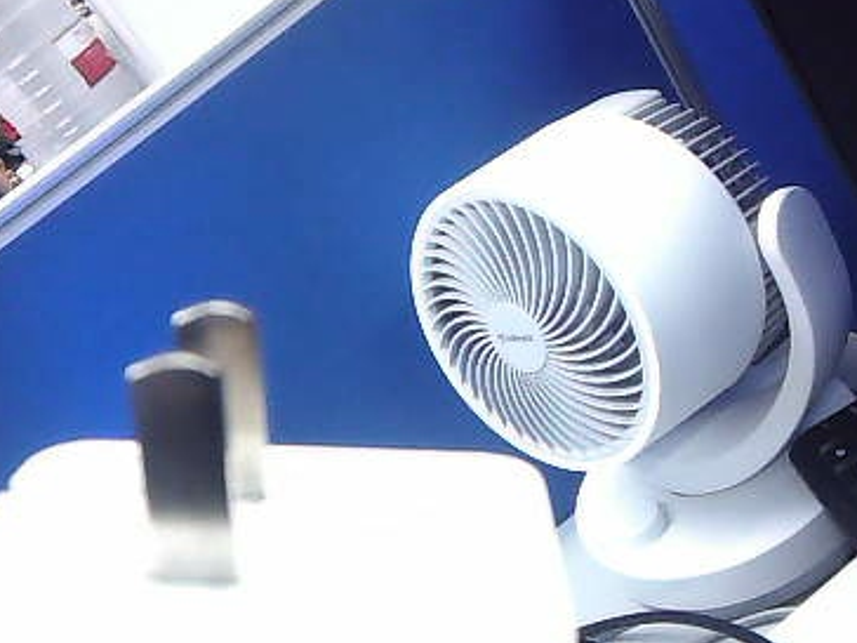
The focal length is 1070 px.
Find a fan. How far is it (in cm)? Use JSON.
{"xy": [634, 309], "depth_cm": 53.8}
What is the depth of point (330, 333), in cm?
73.1
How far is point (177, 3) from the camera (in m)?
1.584
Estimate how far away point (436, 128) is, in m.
0.713
